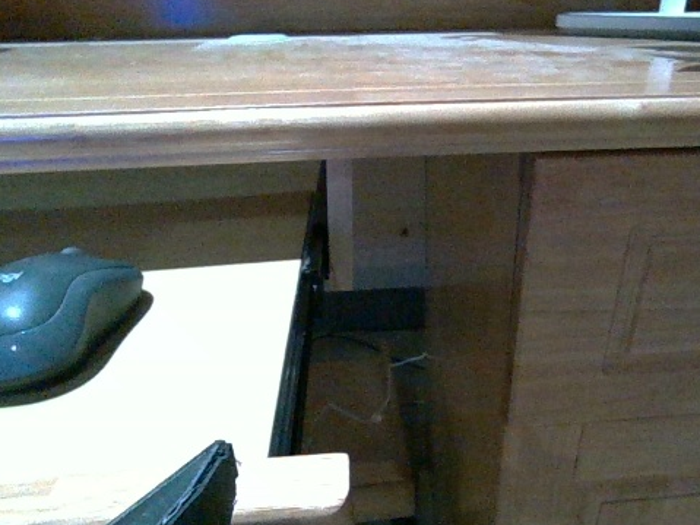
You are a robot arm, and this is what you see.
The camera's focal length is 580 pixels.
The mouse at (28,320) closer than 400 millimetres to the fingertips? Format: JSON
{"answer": true}
